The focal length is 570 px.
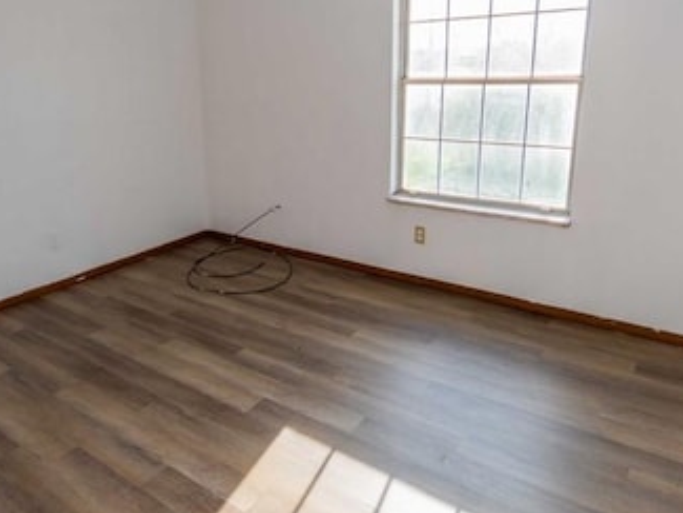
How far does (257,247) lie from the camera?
15.3 feet

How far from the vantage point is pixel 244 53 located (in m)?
4.17

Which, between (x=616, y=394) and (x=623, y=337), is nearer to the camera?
(x=616, y=394)

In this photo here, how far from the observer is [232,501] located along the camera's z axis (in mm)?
2091

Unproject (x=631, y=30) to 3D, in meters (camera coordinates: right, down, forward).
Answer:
(1.36, -1.11, 2.95)

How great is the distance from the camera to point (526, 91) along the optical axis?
132 inches

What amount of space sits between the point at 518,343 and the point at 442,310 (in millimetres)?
497

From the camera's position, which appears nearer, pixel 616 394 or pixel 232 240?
pixel 616 394

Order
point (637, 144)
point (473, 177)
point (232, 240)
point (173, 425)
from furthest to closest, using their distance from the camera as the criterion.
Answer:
1. point (232, 240)
2. point (473, 177)
3. point (637, 144)
4. point (173, 425)

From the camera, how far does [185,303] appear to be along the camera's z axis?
3.61 m

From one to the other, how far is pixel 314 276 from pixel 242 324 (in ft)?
2.83

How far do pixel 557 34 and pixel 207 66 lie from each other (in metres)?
2.57

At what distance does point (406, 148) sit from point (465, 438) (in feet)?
6.54

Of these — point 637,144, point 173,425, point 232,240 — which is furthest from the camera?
point 232,240

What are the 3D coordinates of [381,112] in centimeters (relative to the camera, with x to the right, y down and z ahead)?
(23, -95, 374)

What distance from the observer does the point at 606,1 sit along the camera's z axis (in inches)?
116

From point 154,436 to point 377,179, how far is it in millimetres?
2238

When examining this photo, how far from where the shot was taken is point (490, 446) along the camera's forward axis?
97.0 inches

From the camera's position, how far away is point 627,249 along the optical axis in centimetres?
327

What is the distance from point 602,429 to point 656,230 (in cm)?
114

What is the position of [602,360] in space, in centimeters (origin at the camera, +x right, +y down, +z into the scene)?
(123, 49, 311)

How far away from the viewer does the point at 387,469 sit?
90.4 inches
